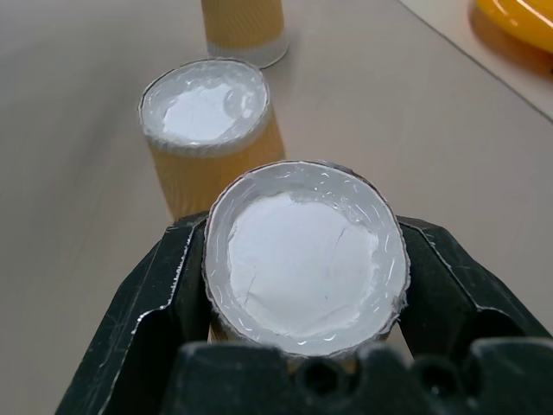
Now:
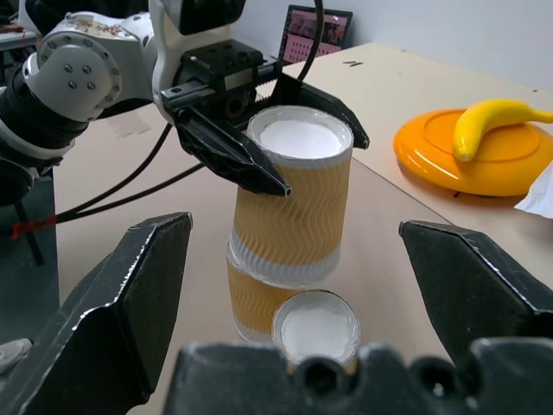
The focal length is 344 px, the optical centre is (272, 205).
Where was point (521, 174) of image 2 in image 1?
out of view
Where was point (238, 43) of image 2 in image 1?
out of view
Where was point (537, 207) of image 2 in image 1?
out of view
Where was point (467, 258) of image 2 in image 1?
on the gripper
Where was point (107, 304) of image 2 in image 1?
on the gripper
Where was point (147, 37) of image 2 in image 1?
out of view
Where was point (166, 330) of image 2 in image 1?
on the gripper
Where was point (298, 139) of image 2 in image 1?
out of view
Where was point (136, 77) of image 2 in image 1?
out of view
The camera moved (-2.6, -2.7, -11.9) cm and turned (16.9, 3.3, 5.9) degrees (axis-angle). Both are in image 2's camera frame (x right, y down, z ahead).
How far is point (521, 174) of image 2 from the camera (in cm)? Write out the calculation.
In image 1: out of view, so can't triangulate
Depth ≈ 36.0 cm
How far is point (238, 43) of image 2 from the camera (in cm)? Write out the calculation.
In image 1: out of view, so can't triangulate
Depth ≈ 20.3 cm
